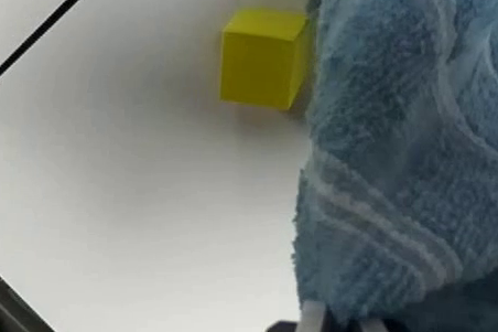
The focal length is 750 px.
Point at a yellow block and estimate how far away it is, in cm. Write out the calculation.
Position in the image: (263, 59)
Opposite edges: (261, 107), (267, 9)
Size in the image = √((267 − 261)² + (107 − 9)²) = 98 px
Physical size ≈ 6.5 cm
Distance from the camera = focal length × physical size / size in the image = 750 × 6.5 / 98 = 49.7 cm
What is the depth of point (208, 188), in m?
0.616
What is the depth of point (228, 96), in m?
0.523
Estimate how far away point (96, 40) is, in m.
0.570
